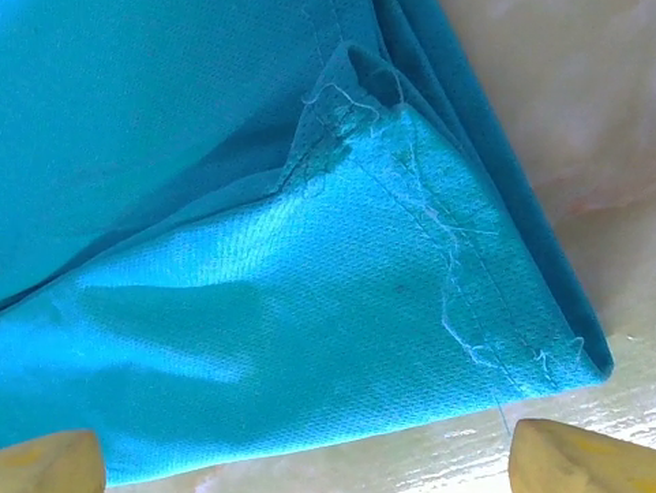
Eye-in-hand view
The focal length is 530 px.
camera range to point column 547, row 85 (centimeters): 11.8
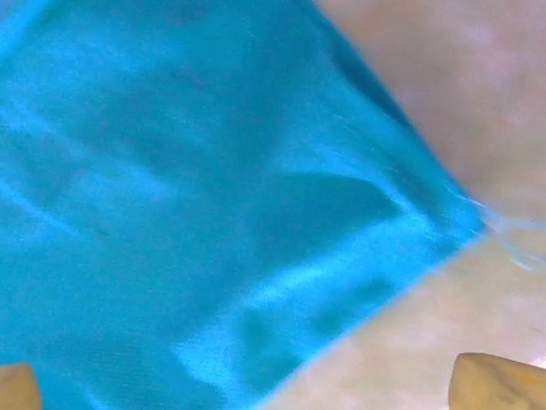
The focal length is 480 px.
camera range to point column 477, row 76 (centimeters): 15.6
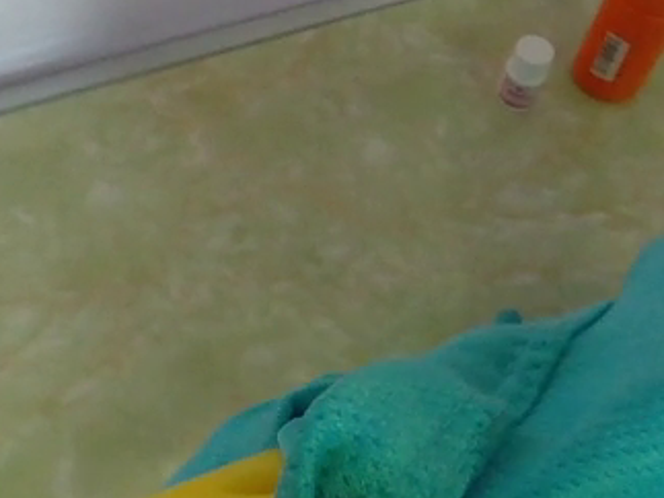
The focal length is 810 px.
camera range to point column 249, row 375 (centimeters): 47.2
